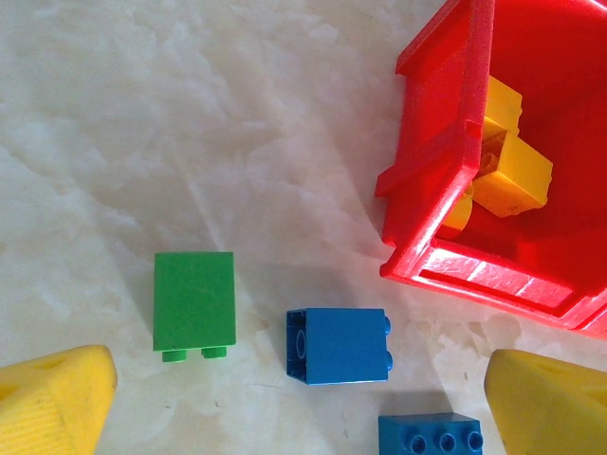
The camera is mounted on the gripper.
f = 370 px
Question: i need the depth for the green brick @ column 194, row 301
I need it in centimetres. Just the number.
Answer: 14.8

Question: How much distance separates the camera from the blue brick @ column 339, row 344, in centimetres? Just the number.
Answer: 16.2

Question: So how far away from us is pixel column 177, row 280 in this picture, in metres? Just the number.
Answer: 0.148

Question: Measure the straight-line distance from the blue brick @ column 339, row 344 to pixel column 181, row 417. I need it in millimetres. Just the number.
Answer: 78

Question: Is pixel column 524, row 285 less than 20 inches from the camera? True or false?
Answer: True.

